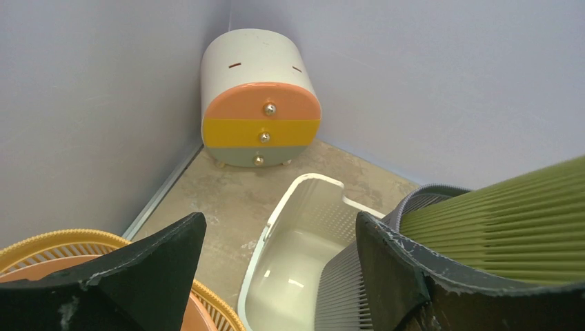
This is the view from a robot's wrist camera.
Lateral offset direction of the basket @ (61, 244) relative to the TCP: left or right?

Left.

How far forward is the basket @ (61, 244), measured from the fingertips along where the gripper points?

3.8 cm.

